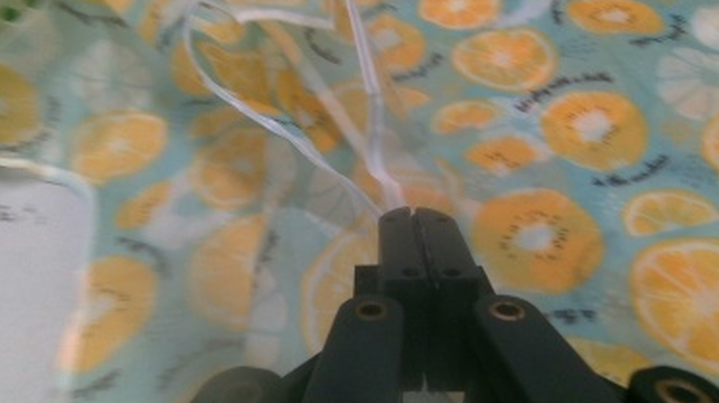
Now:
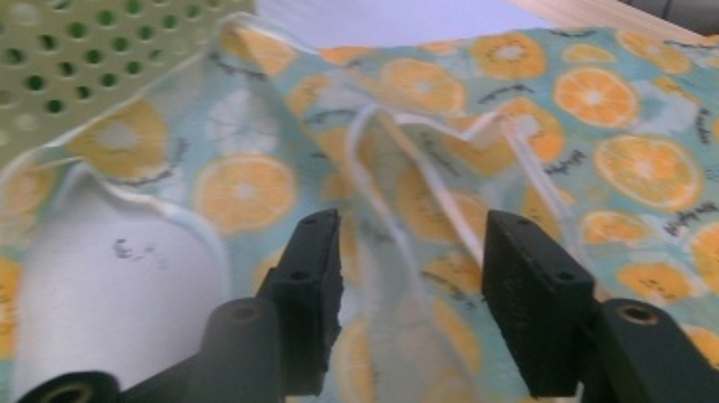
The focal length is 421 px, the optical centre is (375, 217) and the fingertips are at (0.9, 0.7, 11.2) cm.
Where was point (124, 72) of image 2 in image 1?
out of view
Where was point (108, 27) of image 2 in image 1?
out of view
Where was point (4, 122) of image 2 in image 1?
out of view
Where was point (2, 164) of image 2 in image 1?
out of view
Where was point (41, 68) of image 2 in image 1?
out of view
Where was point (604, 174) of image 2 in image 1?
[461, 70]
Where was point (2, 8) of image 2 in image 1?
out of view
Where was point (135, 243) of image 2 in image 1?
[18, 208]
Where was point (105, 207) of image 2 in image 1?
out of view
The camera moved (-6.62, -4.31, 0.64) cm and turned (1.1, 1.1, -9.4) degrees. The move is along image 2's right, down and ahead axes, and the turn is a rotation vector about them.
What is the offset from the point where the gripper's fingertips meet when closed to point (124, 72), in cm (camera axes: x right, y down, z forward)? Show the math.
In image 1: out of view, so can't triangulate
Depth by eye ≈ 23.5 cm
Right of the camera ≈ -14.2 cm
Down from the camera ≈ -8.2 cm
Offset = (right, down, depth) - fingertips = (-14.2, -8.2, 23.5) - (0.9, 0.7, 11.2) = (-15.1, -8.9, 12.3) cm
Would the fingertips close on that exact spot? no
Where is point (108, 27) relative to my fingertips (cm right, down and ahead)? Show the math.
In image 1: out of view, so can't triangulate
Depth by eye ≈ 21.5 cm
Right of the camera ≈ -13.8 cm
Down from the camera ≈ -9.8 cm
Offset = (right, down, depth) - fingertips = (-13.8, -9.8, 21.5) - (0.9, 0.7, 11.2) = (-14.7, -10.5, 10.3) cm
Would the fingertips close on that exact spot? no
